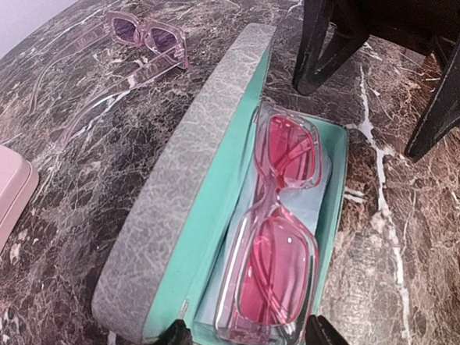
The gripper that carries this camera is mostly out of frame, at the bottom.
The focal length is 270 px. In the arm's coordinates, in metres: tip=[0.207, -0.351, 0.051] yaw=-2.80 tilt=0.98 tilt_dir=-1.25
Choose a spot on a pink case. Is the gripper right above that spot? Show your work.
Pink case: pixel (18, 175)
Spot straight below the gripper: (248, 331)
Error right in the picture ≈ -0.165 m
Error up in the picture ≈ 0.085 m
Picture right, in the arm's axes = (cos(yaw), sin(yaw)) = (cos(-2.80), sin(-2.80)) = (-0.942, -0.335)
Picture up, in the arm's axes = (-sin(yaw), cos(yaw)) = (0.335, -0.942)
Move = error right × picture right + error up × picture up = -0.165 × (-0.942, -0.335) + 0.085 × (0.335, -0.942) = (0.184, -0.025) m
Target = tip + move = (0.207, -0.351) + (0.184, -0.025) = (0.391, -0.376) m
Length of the move = √(0.184² + (-0.025)²) = 0.186 m
Lined up (within 0.02 m)? 0.186 ≥ 0.02, so no
